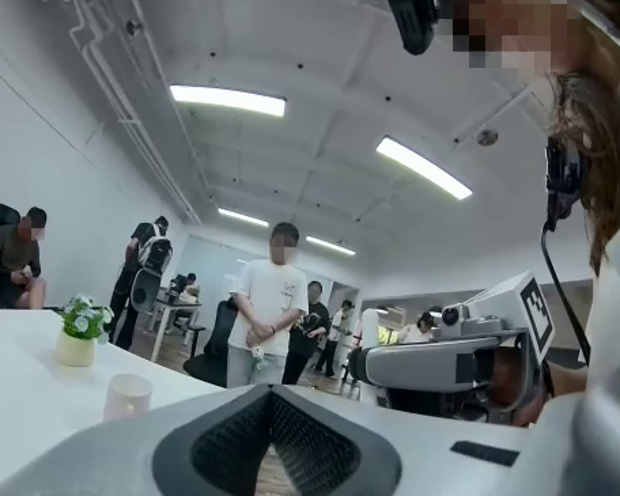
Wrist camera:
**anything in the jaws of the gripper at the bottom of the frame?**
No, they're empty

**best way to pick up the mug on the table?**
Grip gently around its sides, keeping it upright

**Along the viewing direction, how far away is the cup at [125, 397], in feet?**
around 0.6 feet

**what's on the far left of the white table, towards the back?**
It's a small potted plant with pale blue flowers and green leaves in a cream pot.

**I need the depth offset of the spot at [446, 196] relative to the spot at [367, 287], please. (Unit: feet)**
around -7.8 feet

